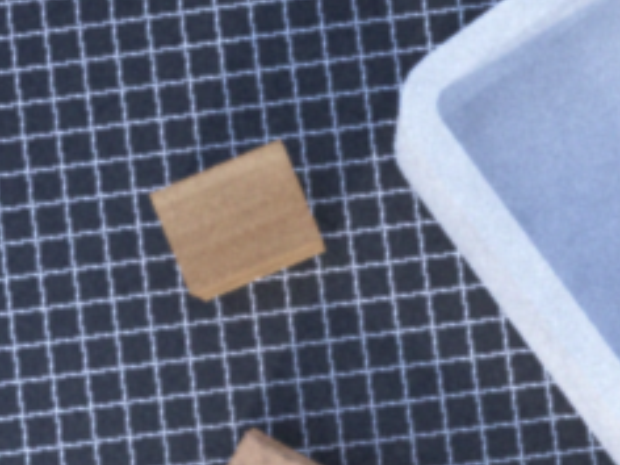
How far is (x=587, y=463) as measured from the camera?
27.8cm

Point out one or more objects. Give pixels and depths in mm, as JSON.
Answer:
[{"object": "block", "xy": [237, 221], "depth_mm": 262}]

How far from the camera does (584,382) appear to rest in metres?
0.244

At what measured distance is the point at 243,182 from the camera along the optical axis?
0.263 meters

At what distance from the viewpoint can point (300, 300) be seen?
0.287 metres

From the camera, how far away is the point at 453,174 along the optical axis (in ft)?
0.802

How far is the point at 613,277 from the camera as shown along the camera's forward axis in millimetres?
281

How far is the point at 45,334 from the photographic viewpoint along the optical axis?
0.289 meters
